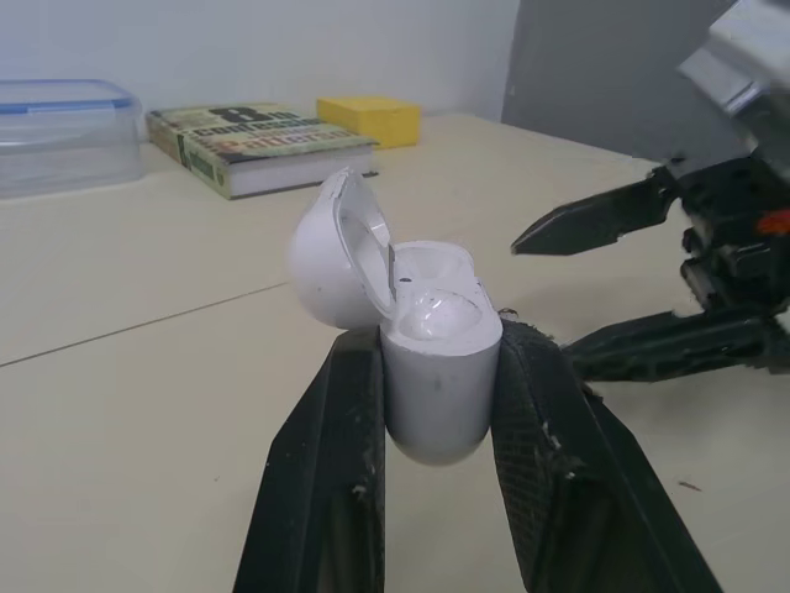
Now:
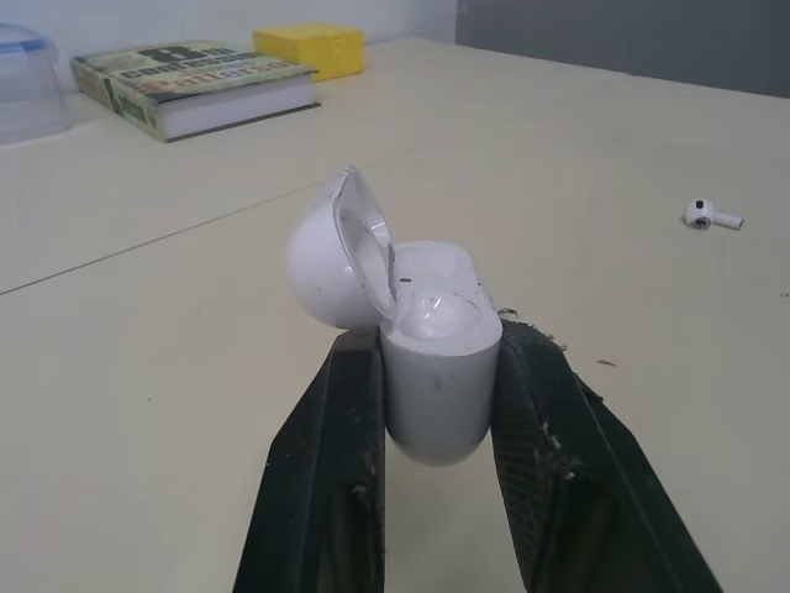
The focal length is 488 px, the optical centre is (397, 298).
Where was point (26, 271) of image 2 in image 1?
[97, 322]
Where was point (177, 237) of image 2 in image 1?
[242, 300]
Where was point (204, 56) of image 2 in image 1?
[270, 119]
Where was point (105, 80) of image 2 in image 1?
[178, 136]
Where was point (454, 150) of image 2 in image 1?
[511, 232]
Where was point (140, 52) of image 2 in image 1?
[210, 110]
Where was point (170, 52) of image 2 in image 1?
[239, 113]
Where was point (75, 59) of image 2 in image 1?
[152, 113]
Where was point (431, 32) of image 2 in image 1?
[479, 109]
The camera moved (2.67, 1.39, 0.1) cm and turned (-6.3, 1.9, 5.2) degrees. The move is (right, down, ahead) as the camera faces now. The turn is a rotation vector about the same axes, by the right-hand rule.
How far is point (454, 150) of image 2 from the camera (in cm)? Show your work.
Same point in image 1: (511, 232)
Lens distortion: small
Without the rotation = (511, 232) rotated by (6.3, -1.9, -5.2) degrees = (487, 167)
Disparity in x = 487 - 454 = 33 px
Pixels from centre = 487 - 397 = 90 px
Depth = (focal length * move right - pixels from centre * move ahead) / disparity = (488 * 2.67 - 90 * 0.1) / 33 = (1302.96 - 9) / 33 = 1293.96 / 33 = 39.2 cm
